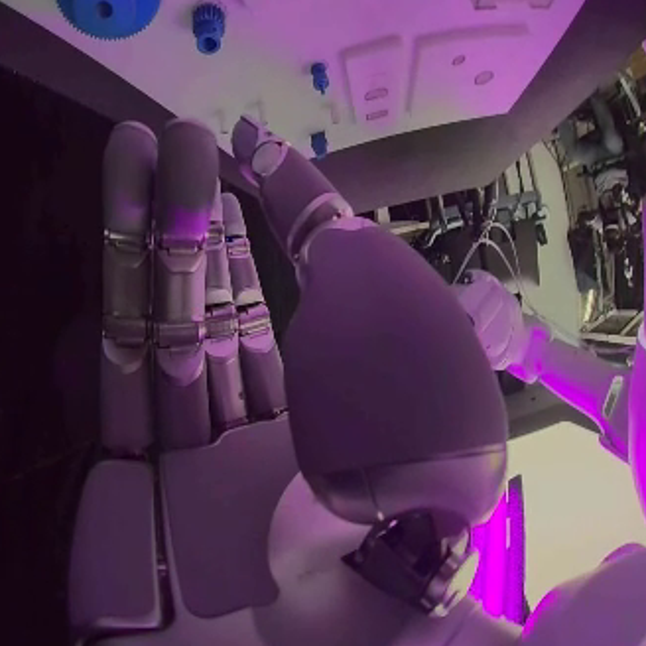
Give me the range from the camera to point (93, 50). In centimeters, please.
About 9.1 centimeters.
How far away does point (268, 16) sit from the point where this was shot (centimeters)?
About 12.0 centimeters.
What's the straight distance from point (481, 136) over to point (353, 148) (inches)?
About 8.8 inches.
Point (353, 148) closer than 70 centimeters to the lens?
Yes.
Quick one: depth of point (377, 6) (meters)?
About 0.124 meters.
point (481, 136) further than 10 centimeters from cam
Yes.
